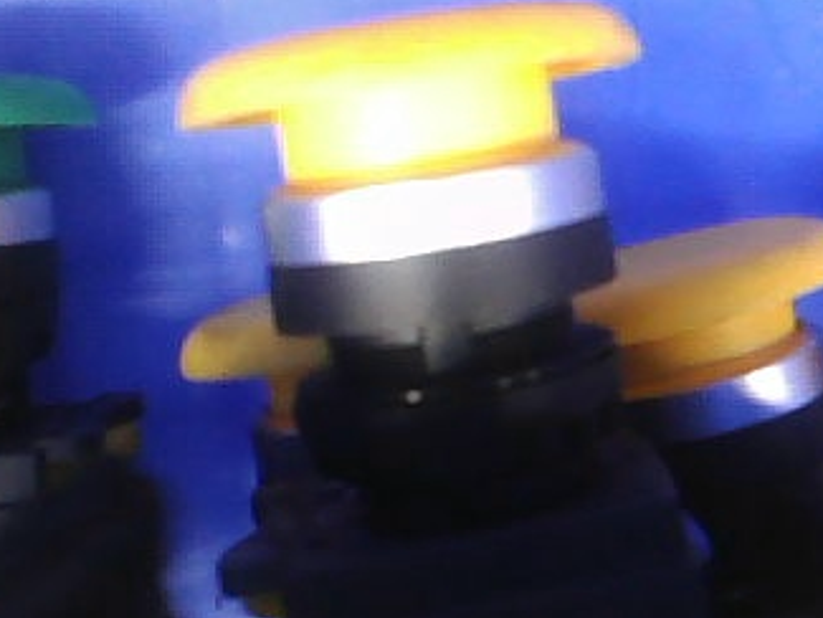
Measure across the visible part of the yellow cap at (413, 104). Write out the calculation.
Actual size ≈ 1.2 cm
Endpoints: (399, 19), (425, 174)
Apparent size = √((425 − 399)² + (174 − 19)²) = 157 px
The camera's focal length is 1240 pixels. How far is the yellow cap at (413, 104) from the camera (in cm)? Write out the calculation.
Depth = focal length × actual size / apparent size = 1240 × 1.2 / 157 = 9.5 cm
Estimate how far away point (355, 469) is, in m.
0.10
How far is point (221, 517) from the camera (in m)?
0.15
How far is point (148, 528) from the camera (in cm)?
10.3
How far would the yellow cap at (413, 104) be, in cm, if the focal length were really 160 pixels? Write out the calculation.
Depth = focal length × actual size / apparent size = 160 × 1.2 / 157 = 1.2 cm
